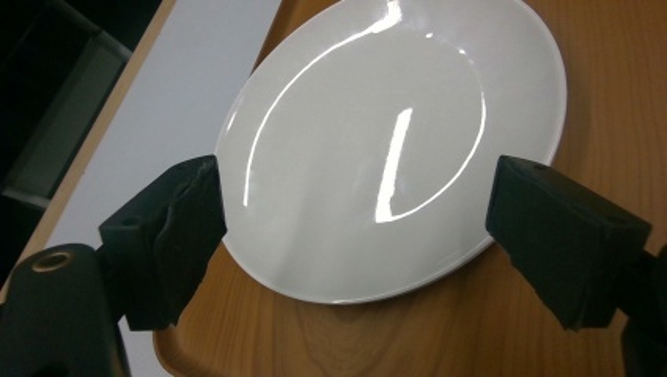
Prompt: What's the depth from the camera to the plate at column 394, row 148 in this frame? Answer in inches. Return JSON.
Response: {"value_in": 7.4}

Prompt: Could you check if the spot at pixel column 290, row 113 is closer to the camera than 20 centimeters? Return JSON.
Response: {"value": false}

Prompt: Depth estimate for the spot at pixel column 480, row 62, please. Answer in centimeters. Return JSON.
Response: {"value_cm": 18.0}

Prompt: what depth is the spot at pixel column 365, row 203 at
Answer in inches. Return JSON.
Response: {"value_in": 7.2}

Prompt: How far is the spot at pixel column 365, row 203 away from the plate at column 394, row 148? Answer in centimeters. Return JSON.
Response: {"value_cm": 3.5}

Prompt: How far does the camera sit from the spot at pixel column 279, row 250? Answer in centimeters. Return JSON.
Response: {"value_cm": 18.8}

